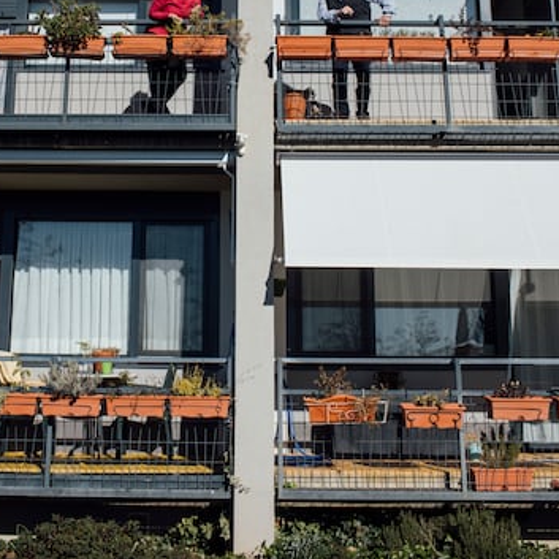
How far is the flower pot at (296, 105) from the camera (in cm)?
1187.5
